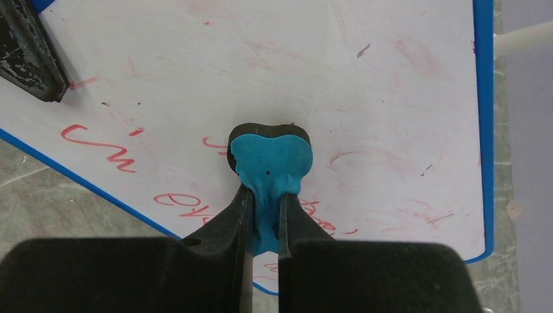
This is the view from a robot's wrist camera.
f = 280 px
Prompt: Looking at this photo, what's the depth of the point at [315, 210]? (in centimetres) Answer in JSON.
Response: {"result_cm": 17.5}

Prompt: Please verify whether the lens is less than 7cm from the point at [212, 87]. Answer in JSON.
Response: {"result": false}

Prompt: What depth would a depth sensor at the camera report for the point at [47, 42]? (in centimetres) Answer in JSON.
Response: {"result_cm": 10.5}

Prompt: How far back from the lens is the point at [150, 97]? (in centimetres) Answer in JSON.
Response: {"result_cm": 12.7}

